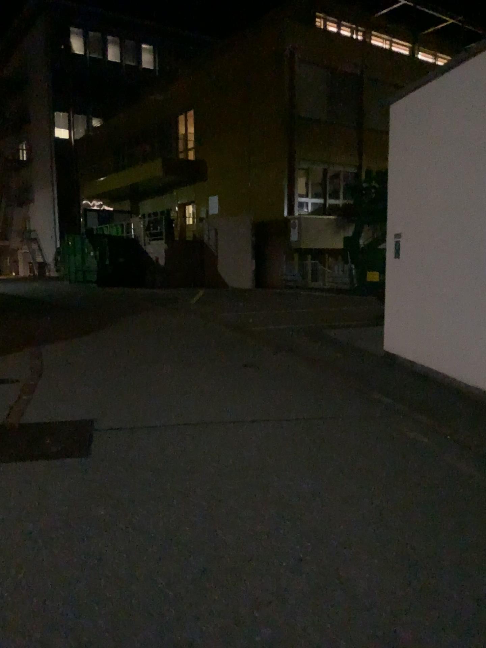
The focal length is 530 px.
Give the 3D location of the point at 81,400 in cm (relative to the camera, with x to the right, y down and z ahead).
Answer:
(-149, 77, 494)

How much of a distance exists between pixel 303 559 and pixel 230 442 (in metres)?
1.52

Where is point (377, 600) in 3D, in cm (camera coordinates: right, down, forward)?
(57, 120, 227)

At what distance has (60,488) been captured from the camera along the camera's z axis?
3.21m

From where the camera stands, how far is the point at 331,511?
3023mm

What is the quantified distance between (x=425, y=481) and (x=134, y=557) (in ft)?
6.37

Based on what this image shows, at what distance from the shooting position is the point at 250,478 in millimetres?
3418

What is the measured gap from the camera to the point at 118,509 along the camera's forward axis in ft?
9.76

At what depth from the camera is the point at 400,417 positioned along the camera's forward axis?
4652mm

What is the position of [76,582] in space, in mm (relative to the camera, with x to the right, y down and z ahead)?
(-723, 1155, 2328)

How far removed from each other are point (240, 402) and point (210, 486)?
1.65 m

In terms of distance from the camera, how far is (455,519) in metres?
2.99

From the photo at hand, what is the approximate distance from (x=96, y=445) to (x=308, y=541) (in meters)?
1.84

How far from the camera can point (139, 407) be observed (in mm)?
4723

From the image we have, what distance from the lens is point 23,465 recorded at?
354 cm

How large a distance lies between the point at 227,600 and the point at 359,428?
239 centimetres

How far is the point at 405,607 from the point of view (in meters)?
2.23
